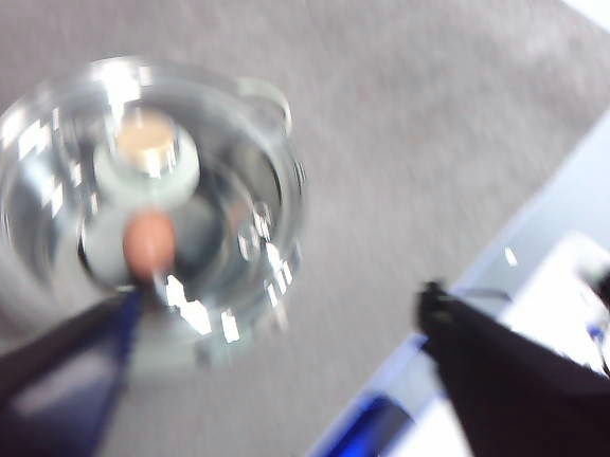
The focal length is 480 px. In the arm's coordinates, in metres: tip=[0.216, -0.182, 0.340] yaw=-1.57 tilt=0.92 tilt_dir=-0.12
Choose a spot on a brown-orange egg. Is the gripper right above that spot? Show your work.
Brown-orange egg: at (149, 232)
Spot straight below the gripper: (221, 436)
Offset right in the image ~ -0.075 m
Offset up in the image ~ 0.151 m
Image right, in the arm's axes = (cos(yaw), sin(yaw)) = (cos(-1.57), sin(-1.57)) = (0.001, -1.000)
Image up, in the arm's axes = (-sin(yaw), cos(yaw)) = (1.000, 0.001)
Move = offset right * image right + offset up * image up = -0.075 * (0.001, -1.000) + 0.151 * (1.000, 0.001) = (0.151, 0.075) m
New position = tip + move = (0.216, -0.182) + (0.151, 0.075) = (0.367, -0.107) m
Distance to move = sqrt(0.151**2 + 0.075**2) = 0.169 m
Lined up (within 0.02 m)? 0.169 >= 0.02, so no
